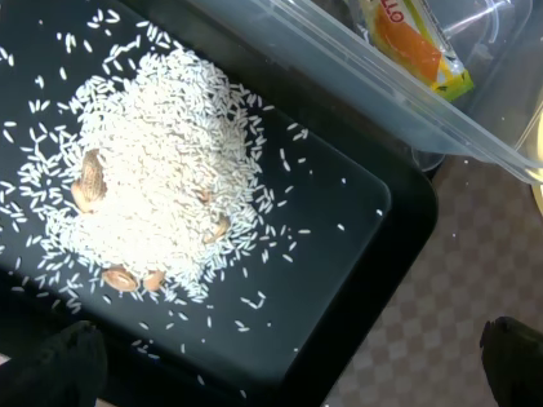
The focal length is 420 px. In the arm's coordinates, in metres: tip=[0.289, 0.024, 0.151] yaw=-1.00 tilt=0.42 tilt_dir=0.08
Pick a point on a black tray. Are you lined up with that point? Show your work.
Black tray: at (283, 361)
Where the gripper would land: (234, 228)
Offset right in the picture ≈ 0.030 m
Offset up in the picture ≈ -0.086 m
Picture right, in the arm's axes = (cos(yaw), sin(yaw)) = (cos(-1.00), sin(-1.00)) = (0.540, -0.841)
Picture up, in the arm's axes = (-sin(yaw), cos(yaw)) = (0.841, 0.540)
Move = offset right * picture right + offset up * picture up = 0.030 * (0.540, -0.841) + (-0.086) * (0.841, 0.540) = (-0.056, -0.072) m
Target = tip + move = (0.289, 0.024) + (-0.056, -0.072) = (0.233, -0.048) m
Distance to move = sqrt((-0.056)^2 + (-0.072)^2) = 0.091 m
Lined up (within 0.02 m)? 0.091 >= 0.02, so no
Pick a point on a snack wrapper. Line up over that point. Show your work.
Snack wrapper: at (392, 12)
Where the gripper would land: (234, 228)
Offset right in the picture ≈ 0.089 m
Offset up in the picture ≈ 0.126 m
Picture right, in the arm's axes = (cos(yaw), sin(yaw)) = (cos(-1.00), sin(-1.00)) = (0.540, -0.841)
Picture up, in the arm's axes = (-sin(yaw), cos(yaw)) = (0.841, 0.540)
Move = offset right * picture right + offset up * picture up = 0.089 * (0.540, -0.841) + 0.126 * (0.841, 0.540) = (0.154, -0.007) m
Target = tip + move = (0.289, 0.024) + (0.154, -0.007) = (0.443, 0.017) m
Distance to move = sqrt(0.154^2 + (-0.007)^2) = 0.154 m
Lined up already (within 0.02 m)? 0.154 >= 0.02, so no
